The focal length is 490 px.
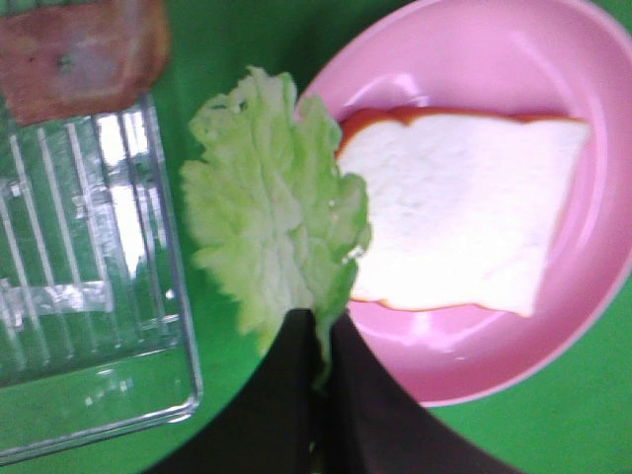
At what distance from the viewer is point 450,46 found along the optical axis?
8.90 inches

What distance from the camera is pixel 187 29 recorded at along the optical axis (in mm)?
210

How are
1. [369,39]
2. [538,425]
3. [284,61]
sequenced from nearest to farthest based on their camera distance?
[369,39]
[284,61]
[538,425]

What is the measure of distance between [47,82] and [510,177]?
0.687ft

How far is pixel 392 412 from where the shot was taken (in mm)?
74

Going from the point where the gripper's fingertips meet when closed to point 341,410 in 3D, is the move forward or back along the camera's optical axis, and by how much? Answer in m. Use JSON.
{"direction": "back", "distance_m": 0.044}

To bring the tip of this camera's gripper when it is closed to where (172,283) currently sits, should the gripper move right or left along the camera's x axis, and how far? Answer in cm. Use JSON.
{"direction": "left", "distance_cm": 7.0}

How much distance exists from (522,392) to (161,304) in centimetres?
23.5

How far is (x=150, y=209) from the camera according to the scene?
0.228 meters

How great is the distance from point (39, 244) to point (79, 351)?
0.057 meters

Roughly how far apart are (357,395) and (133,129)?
0.573 feet

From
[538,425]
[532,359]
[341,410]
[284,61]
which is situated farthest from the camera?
[538,425]

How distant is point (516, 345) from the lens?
0.929ft

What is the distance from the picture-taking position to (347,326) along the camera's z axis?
10.5 cm

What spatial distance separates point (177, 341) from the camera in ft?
0.818

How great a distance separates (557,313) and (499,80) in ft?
0.453

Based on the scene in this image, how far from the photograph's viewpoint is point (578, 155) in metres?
0.248

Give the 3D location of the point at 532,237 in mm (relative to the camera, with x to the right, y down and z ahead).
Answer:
(113, 11, 253)

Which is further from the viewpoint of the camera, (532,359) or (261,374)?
(532,359)

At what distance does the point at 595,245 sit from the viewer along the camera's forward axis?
27.6cm

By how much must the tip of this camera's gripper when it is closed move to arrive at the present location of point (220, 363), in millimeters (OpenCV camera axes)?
(-50, 47, 140)

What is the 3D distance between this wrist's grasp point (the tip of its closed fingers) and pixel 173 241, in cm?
13.4

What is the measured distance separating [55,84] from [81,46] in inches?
0.75

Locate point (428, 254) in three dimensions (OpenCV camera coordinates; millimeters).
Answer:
(56, 19, 241)

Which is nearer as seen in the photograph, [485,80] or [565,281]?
[485,80]

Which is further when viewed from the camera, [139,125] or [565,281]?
[565,281]

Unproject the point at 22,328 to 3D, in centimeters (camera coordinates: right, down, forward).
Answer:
(-13.6, 5.3, 22.9)
